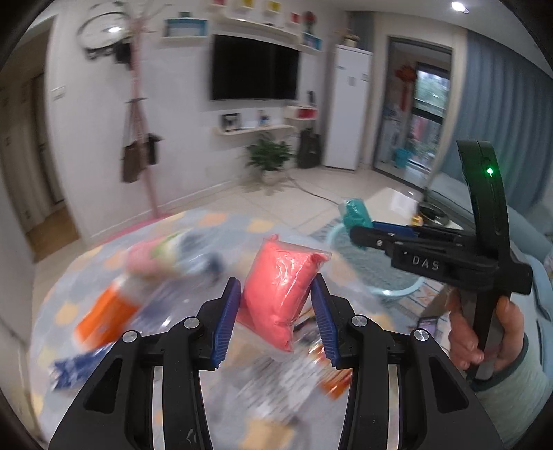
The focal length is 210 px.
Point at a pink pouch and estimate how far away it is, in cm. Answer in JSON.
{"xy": [282, 289], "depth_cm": 11.0}
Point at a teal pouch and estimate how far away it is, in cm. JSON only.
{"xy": [356, 212], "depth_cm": 20.5}
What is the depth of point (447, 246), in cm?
10.9
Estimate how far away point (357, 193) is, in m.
2.236
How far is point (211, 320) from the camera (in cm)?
7.9
